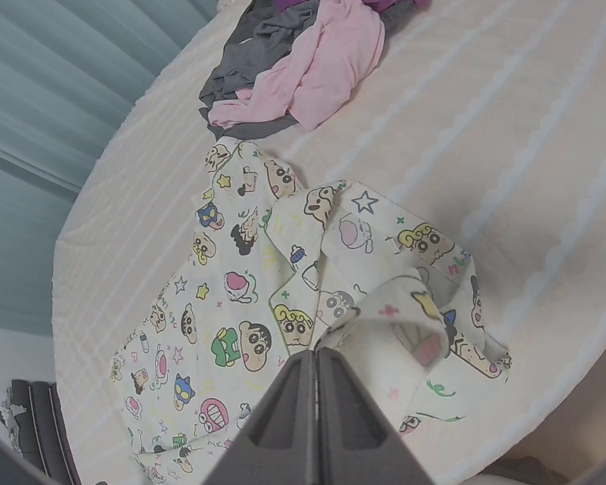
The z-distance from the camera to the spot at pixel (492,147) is 7.9in.
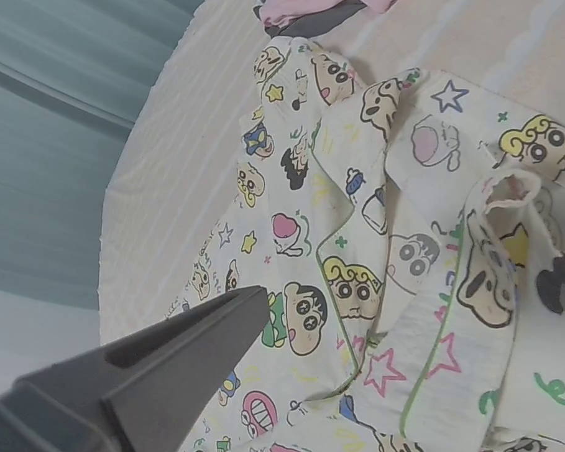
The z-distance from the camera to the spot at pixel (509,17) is 5.8in.
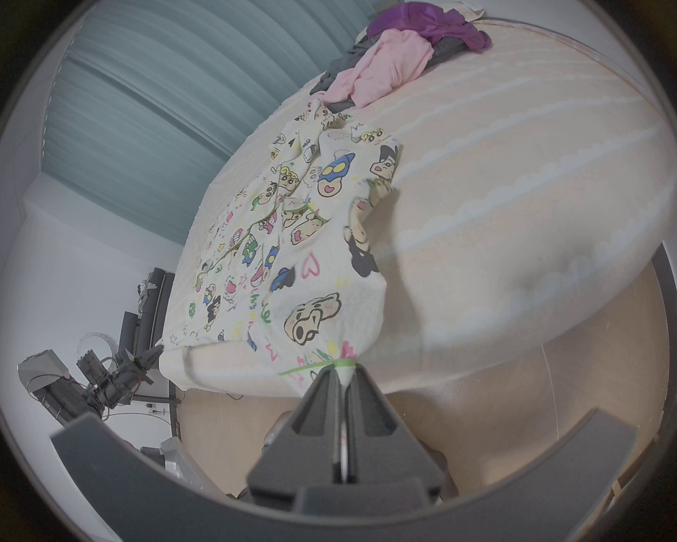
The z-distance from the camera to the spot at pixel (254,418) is 28.6in.
